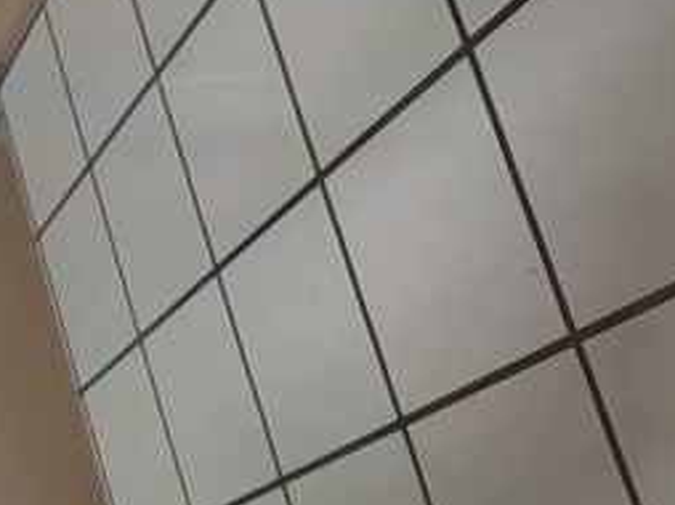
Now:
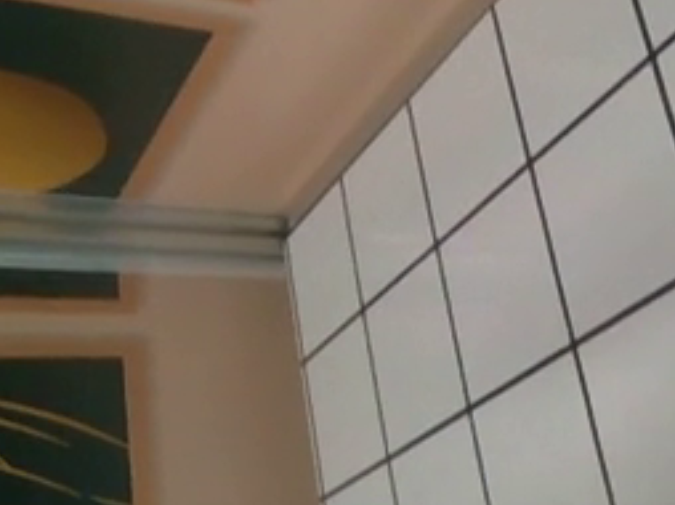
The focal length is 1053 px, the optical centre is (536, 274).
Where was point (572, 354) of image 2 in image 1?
[320, 189]
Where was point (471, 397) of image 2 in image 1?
[217, 255]
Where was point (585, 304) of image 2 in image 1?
[328, 124]
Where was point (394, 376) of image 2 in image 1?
[133, 240]
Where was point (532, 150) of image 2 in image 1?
out of view
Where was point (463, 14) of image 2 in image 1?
out of view
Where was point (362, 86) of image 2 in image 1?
out of view
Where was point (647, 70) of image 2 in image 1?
out of view
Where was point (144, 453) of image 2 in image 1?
out of view
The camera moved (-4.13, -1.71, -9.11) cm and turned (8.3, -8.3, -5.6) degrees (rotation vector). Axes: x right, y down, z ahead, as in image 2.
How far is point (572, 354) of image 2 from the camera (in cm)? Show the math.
Same point in image 1: (320, 189)
Lens distortion: small
Corrected for the turn = (320, 189) rotated by (-8.3, 8.3, 5.6) degrees = (477, 329)
Disparity in x = 477 - 572 = -95 px
Pixels from centre = 477 - 536 = -59 px
Depth = (focal length * move right - pixels from centre * move ahead) / disparity = (1053 * (-4.13) - (-59) * (-9.11)) / (-95) = (-4348.89 - 537.49) / (-95) = -4886.38 / (-95) = 51.4 cm
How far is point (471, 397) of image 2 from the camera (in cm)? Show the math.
Same point in image 1: (217, 255)
Lens distortion: small
Corrected for the turn = (217, 255) rotated by (-8.3, 8.3, 5.6) degrees = (372, 383)
Disparity in x = 372 - 471 = -99 px
Pixels from centre = 372 - 536 = -164 px
Depth = (focal length * move right - pixels from centre * move ahead) / disparity = (1053 * (-4.13) - (-164) * (-9.11)) / (-99) = (-4348.89 - 1494.04) / (-99) = -5842.93 / (-99) = 59.0 cm
